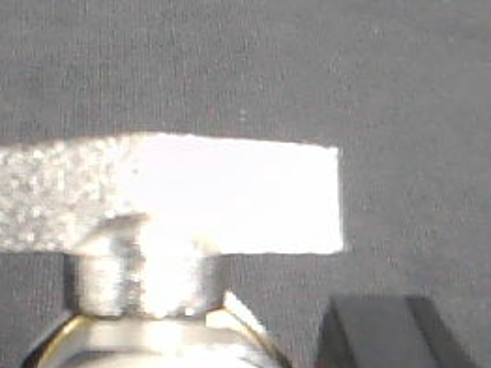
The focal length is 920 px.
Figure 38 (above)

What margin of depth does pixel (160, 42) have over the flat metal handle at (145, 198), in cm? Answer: 44.6
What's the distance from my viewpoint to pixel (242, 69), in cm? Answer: 55.4
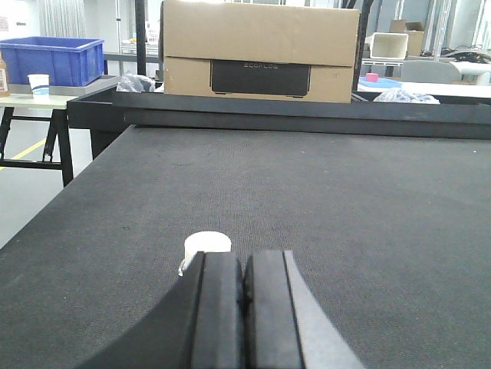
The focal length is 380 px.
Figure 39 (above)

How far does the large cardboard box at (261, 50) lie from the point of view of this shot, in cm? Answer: 87.8
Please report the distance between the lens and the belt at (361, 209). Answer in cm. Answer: 54.4
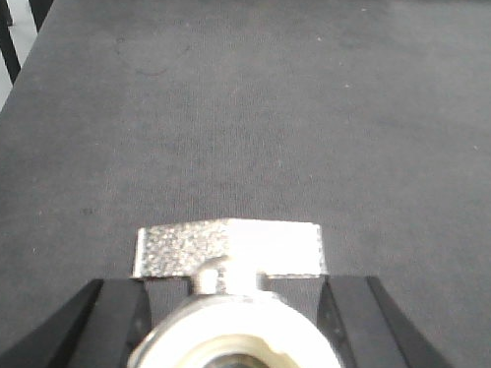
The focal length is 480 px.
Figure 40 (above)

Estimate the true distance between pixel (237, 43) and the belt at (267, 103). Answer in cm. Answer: 14.2
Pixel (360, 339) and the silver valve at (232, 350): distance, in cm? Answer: 2.4
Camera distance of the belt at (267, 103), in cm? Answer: 62.2
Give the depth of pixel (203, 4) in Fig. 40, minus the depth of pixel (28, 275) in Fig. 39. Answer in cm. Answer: 40.9
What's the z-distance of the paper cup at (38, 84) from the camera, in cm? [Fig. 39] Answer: 125.6
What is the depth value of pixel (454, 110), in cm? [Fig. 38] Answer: 55.2
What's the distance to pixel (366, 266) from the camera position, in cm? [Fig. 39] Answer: 40.9
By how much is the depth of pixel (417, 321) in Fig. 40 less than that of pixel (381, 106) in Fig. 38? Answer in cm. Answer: 11.9
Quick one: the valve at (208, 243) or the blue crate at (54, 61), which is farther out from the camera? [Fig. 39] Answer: blue crate
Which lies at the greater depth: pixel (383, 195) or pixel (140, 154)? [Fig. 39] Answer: pixel (140, 154)
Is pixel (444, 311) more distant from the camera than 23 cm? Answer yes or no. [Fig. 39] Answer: yes
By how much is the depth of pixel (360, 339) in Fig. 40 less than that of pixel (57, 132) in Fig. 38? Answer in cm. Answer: 41.0
